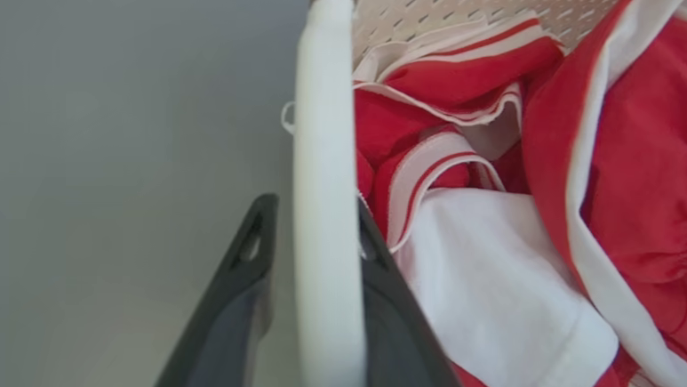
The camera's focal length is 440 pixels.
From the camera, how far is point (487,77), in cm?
Close to 18 centimetres.
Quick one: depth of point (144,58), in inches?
Point (144,58) sits about 9 inches away.
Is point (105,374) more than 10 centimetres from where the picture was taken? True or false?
true
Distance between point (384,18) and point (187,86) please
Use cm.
~12 centimetres
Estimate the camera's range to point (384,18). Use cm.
It's about 16 centimetres away.
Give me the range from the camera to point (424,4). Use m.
I'd say 0.16 metres.
